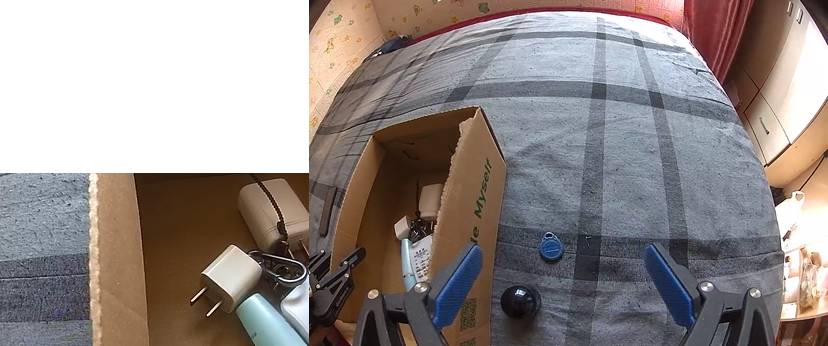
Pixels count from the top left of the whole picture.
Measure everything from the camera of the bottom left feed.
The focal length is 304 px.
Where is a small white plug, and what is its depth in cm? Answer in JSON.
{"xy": [230, 280], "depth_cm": 17.0}
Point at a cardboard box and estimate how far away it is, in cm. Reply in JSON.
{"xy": [111, 238], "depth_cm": 10.4}
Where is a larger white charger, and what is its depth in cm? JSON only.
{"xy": [258, 207], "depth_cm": 18.9}
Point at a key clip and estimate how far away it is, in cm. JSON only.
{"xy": [283, 268], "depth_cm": 17.2}
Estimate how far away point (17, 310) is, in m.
0.214
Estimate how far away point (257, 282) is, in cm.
17.5
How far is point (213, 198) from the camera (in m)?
0.228
